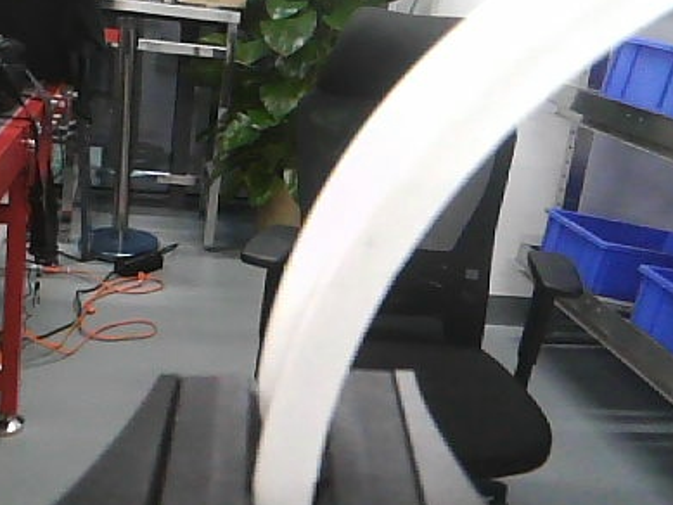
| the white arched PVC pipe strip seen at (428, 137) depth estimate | 0.3 ft |
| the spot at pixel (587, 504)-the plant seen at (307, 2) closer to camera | the spot at pixel (587, 504) |
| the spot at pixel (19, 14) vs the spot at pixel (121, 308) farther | the spot at pixel (121, 308) |
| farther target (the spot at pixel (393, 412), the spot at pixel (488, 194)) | the spot at pixel (488, 194) |
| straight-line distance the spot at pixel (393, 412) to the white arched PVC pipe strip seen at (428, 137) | 0.1 ft |
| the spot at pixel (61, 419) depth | 7.2 ft |
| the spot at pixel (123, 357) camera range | 8.4 ft |
